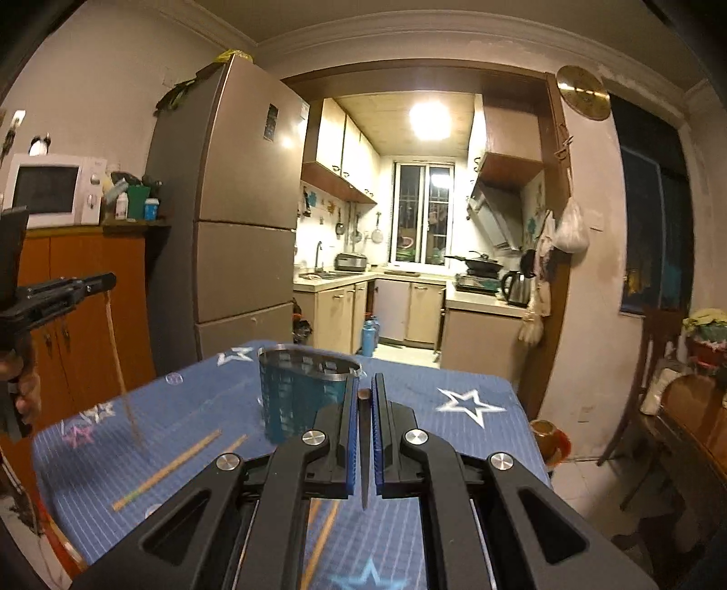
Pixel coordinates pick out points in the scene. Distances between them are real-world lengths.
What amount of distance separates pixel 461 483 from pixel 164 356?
127.0 centimetres

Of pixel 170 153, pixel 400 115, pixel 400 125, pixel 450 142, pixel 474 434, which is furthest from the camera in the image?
pixel 450 142

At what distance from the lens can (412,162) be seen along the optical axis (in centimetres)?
317.0

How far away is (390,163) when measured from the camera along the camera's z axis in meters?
3.211

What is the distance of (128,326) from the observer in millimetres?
750

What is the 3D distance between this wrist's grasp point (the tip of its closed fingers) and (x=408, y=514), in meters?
0.245

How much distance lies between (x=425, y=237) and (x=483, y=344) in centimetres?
221.6

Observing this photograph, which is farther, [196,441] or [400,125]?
[400,125]

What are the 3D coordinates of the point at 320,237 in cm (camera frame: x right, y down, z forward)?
(-43.6, -74.1, 280.1)

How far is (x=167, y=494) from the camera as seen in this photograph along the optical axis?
0.222 meters

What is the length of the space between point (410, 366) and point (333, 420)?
653 millimetres

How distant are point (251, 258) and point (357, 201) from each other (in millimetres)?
2551

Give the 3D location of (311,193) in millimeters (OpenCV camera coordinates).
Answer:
(-494, -1124, 2523)

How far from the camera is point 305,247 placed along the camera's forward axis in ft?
8.311

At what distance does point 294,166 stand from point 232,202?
0.423 m

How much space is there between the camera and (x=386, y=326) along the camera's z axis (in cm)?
311.4

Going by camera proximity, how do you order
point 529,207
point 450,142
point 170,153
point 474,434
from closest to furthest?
point 474,434 < point 170,153 < point 529,207 < point 450,142

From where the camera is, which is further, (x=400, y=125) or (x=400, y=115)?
(x=400, y=125)

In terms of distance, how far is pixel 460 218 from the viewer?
10.328 ft

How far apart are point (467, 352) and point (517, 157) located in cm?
116.9

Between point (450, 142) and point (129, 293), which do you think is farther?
point (450, 142)

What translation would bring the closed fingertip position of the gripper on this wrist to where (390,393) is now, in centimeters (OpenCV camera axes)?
(5.7, 14.1, 44.1)

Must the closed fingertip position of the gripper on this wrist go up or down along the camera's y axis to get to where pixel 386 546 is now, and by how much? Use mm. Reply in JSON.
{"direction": "down", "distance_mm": 209}

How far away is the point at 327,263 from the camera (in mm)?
3018

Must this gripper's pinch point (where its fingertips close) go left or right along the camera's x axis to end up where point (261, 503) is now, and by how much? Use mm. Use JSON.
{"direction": "left", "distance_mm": 23}

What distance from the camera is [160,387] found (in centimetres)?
46.7

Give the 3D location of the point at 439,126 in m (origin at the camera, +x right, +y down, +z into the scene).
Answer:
(0.734, -1.747, 2.199)
